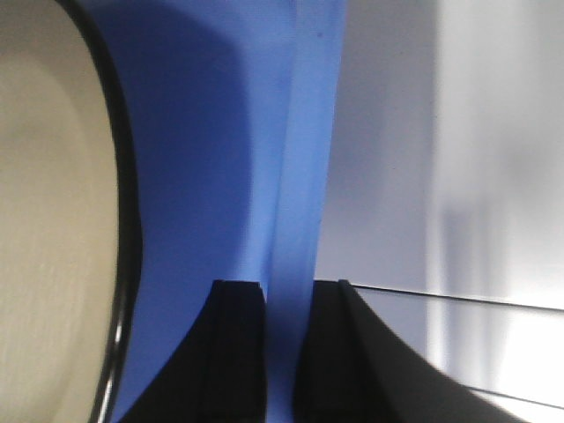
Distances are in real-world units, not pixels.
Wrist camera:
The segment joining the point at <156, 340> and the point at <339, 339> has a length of 0.123 metres.
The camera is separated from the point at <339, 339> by 0.082 metres.
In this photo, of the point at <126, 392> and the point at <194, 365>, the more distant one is the point at <126, 392>.
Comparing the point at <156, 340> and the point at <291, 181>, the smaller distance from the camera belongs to the point at <291, 181>.
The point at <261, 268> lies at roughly 0.203 metres from the camera.
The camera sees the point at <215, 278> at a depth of 0.222 metres.
